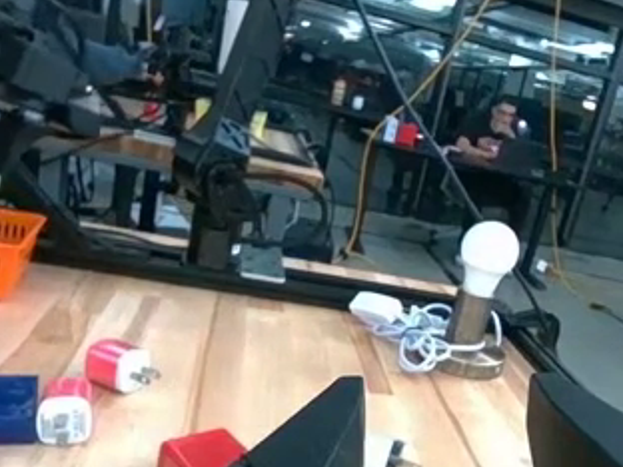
To slide the red plug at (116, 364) away from the centre of the photo, which side of it should I push, left or right?
A: left
B: right
Answer: B
Which way should the camera pan to bring the red plug to the centre of the view, right or left?
A: right
B: left
Answer: B
